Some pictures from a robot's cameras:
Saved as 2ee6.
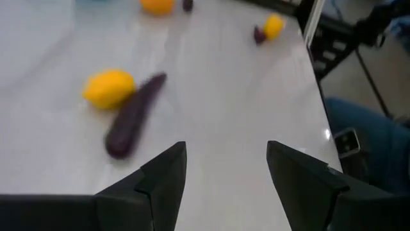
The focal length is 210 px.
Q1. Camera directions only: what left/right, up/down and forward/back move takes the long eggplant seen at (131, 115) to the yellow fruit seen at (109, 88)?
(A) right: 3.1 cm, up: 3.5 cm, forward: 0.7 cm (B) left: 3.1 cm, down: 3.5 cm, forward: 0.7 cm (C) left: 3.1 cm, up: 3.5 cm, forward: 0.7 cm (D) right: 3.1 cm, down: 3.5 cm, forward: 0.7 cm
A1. C

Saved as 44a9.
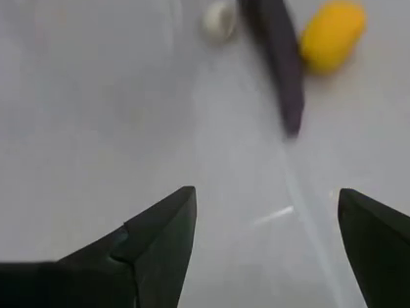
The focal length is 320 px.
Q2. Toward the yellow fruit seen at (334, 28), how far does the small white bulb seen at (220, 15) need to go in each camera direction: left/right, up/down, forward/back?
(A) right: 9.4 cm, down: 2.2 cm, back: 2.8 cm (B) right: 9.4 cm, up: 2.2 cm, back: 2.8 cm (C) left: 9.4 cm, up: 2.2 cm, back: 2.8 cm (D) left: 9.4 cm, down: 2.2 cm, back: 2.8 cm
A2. A

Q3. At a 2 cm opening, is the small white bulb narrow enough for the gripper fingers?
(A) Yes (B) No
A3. B

